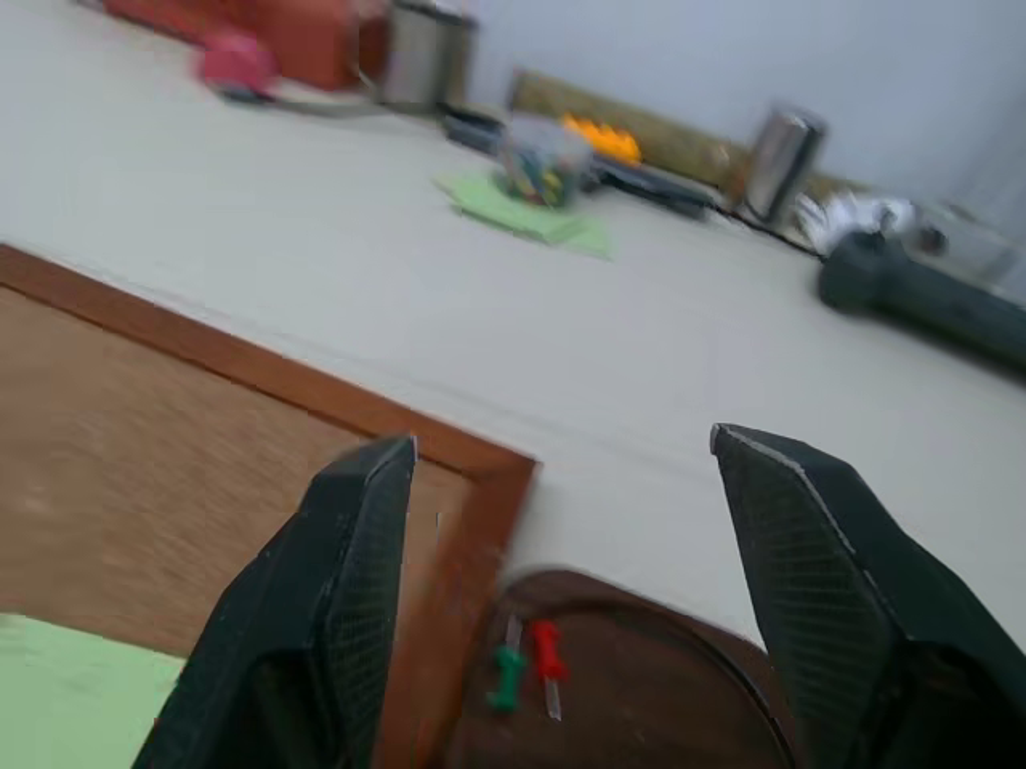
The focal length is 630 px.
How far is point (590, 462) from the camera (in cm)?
23.3
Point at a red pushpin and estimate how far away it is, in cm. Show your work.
Position in the image: (550, 665)
Edge pixels: (541, 620), (561, 711)
Span in the image = √((561 - 541)² + (711 - 620)²) = 93 px
True span ≈ 2.2 cm
Depth = focal length × true span / span in the image = 630 × 2.2 / 93 = 14.9 cm
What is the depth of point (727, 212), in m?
0.590
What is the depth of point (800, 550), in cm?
7.4
